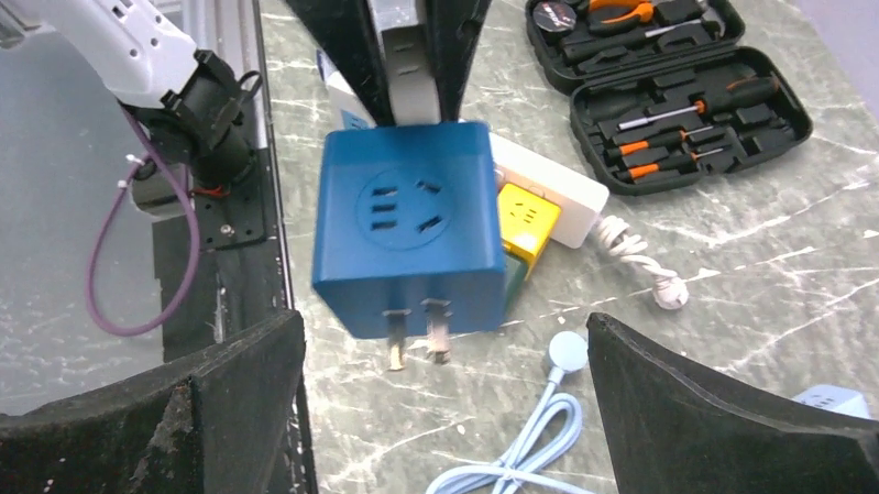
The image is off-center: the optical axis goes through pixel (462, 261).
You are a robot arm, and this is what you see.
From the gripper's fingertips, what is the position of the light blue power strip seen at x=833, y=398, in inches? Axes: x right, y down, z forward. [13.0, 4.0, 10.4]
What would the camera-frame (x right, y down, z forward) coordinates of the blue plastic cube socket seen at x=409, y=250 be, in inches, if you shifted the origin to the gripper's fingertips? [-0.4, -0.9, -0.2]
